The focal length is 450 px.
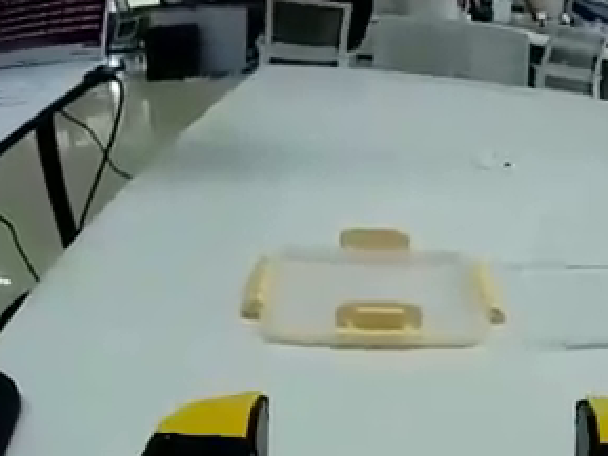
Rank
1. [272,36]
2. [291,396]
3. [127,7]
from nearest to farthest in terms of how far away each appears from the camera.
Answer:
1. [291,396]
2. [272,36]
3. [127,7]

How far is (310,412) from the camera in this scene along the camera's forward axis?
26.5 centimetres

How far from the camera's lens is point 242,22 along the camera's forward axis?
408.8 cm

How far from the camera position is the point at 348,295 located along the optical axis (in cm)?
35.9

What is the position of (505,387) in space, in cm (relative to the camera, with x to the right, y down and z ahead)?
(13.1, 11.2, 26.7)

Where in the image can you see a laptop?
(22, 13)

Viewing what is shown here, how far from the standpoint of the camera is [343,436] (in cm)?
24.8

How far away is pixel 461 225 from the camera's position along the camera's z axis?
1.471ft

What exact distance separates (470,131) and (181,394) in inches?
24.95

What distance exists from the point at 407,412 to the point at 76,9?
55.2 cm

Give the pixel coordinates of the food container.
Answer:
[369,299]

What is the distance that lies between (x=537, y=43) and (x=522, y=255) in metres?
3.025

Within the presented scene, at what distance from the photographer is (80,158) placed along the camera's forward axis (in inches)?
107.10

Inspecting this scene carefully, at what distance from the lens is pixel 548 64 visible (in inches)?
106.82

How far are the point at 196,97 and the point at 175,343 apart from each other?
3.815 m

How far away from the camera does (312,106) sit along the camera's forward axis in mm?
822

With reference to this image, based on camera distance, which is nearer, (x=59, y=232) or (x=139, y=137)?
(x=59, y=232)

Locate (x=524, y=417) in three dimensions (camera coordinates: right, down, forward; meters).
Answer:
(0.134, 0.126, 0.243)
